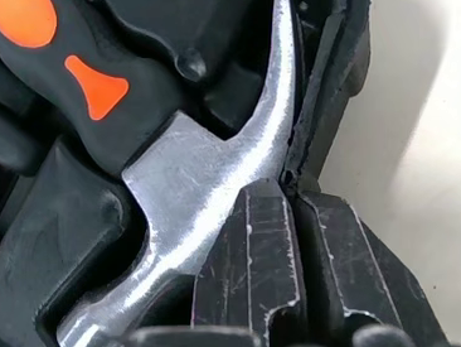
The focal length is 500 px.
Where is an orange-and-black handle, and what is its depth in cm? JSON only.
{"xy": [116, 96], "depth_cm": 12.2}
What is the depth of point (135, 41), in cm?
13.6
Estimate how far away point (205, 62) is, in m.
0.124
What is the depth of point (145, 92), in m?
0.122
